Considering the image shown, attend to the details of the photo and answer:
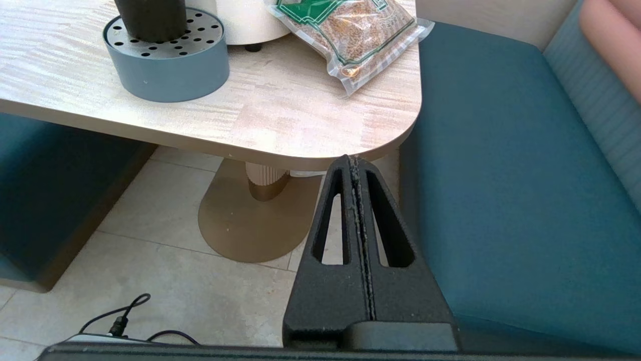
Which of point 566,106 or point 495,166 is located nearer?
point 495,166

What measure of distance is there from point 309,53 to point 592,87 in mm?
944

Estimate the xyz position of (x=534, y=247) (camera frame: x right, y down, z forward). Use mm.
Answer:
(394, 125, 596)

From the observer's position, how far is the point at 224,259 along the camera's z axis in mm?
974

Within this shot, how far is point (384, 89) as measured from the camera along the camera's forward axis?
38.6cm

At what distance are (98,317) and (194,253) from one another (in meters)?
0.278

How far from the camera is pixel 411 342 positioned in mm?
60

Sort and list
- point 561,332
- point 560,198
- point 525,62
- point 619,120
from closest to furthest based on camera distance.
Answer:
point 561,332
point 560,198
point 619,120
point 525,62

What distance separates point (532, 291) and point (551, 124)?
499mm

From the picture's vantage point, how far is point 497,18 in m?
1.221

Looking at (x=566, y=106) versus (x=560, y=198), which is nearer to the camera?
(x=560, y=198)

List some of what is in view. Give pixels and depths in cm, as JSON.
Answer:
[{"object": "cup", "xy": [150, 17], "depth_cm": 30.9}]

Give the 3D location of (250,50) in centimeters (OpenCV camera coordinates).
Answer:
(-9.5, -17.1, 42.0)

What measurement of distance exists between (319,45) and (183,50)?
0.478 ft

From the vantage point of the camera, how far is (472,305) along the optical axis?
529 mm

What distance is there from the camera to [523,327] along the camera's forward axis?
51.3cm

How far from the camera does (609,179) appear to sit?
0.726 meters

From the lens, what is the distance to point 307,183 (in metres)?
1.225
